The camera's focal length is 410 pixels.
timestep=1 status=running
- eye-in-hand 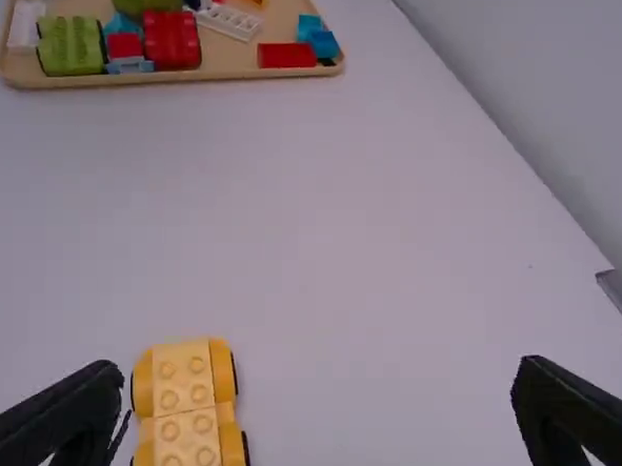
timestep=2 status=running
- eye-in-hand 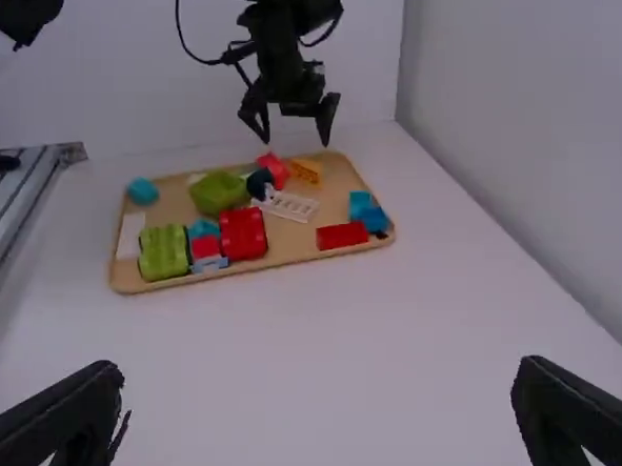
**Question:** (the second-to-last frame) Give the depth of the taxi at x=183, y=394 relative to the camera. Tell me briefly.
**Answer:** The depth is 8.9 in.

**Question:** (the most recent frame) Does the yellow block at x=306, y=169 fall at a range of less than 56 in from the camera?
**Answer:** yes

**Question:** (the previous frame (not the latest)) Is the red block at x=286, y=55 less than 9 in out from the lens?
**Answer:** no

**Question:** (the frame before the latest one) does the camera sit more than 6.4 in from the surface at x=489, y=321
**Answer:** yes

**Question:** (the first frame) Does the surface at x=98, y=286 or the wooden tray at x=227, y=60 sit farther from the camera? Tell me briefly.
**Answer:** The wooden tray at x=227, y=60 is the more distant one.

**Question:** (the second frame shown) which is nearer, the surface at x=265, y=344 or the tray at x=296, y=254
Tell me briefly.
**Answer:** It's the surface at x=265, y=344.

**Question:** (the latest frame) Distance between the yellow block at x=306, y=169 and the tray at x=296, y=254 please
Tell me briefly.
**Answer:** It comes to 7.2 in.

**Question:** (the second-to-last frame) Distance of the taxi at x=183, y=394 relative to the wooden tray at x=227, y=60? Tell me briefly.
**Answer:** Somewhere around 15.5 in.

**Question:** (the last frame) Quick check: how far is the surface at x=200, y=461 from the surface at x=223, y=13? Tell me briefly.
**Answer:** Somewhere around 26.3 in.

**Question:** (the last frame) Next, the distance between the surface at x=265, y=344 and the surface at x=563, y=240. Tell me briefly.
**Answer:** Around 15.1 in.

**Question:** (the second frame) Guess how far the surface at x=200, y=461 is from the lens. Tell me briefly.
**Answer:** Close to 13.5 in.

